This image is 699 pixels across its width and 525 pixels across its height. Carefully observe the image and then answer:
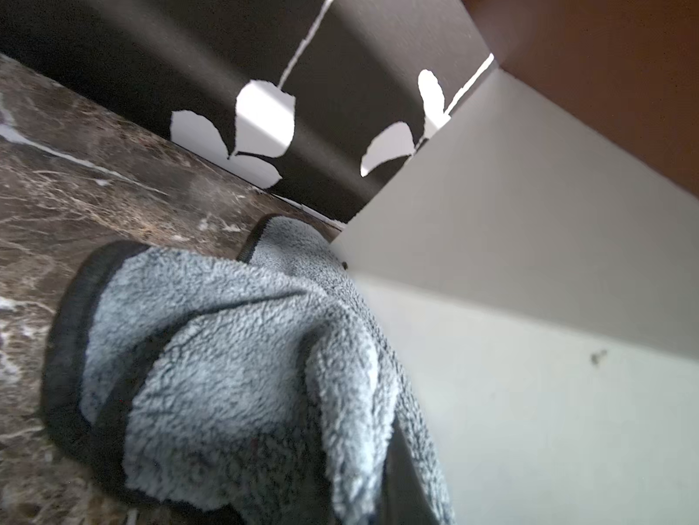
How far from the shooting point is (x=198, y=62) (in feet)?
0.990

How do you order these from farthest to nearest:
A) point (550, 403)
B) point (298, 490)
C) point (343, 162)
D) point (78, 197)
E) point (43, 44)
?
point (343, 162) > point (43, 44) > point (78, 197) > point (550, 403) > point (298, 490)

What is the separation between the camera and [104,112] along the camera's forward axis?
0.932 feet

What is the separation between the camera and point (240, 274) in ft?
0.361

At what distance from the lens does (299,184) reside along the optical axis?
42.5cm

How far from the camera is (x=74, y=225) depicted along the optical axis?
0.689 feet

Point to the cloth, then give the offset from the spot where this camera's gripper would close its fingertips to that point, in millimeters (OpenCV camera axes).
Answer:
(230, 364), offset (-41, -18, -2)

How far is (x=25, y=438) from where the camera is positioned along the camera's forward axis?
0.143 metres

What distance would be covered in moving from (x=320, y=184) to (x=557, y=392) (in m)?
0.383

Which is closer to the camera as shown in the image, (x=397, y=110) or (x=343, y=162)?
(x=397, y=110)

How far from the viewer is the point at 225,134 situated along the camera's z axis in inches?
14.11

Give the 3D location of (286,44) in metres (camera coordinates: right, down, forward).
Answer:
(-0.064, -0.212, 0.303)

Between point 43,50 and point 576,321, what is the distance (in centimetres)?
44.2

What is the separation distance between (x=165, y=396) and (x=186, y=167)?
0.284 metres

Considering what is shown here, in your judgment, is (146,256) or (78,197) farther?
(78,197)

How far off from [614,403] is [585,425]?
0.010m

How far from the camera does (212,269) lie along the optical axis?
0.359ft

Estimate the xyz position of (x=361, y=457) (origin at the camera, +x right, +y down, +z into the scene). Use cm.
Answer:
(0.3, 4.1, 6.7)
